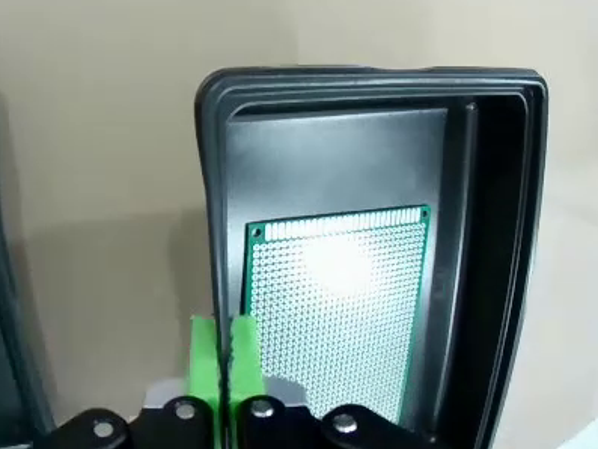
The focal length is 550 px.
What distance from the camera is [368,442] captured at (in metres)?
0.101

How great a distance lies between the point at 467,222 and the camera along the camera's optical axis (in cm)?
20.1

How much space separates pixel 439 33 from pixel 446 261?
13.5 centimetres

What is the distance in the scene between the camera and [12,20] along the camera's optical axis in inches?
6.58

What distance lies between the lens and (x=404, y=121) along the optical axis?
0.585 ft

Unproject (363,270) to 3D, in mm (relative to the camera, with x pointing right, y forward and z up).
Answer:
(22, 185, -16)

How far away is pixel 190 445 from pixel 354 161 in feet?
0.346

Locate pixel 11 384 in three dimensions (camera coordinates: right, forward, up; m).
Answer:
(-0.116, 0.196, -0.069)

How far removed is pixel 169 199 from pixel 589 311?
0.403 meters

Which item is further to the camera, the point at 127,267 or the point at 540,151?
the point at 127,267

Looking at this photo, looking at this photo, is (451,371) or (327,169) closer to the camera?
(327,169)

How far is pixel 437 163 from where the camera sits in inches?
7.53

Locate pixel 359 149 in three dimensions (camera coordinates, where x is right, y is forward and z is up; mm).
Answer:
(20, 173, 24)

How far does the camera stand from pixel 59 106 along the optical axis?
0.184 meters

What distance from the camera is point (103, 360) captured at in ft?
0.715

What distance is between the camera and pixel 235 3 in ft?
0.693

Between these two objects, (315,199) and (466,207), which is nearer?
(315,199)

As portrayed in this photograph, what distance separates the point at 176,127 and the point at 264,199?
69 millimetres

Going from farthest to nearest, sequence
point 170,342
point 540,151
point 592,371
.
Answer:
1. point 592,371
2. point 170,342
3. point 540,151

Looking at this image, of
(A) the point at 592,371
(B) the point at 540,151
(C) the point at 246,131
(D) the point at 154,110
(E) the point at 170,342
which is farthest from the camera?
(A) the point at 592,371

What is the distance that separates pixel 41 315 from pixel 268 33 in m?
0.152

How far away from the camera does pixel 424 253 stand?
196 millimetres

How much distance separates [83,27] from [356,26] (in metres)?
0.126
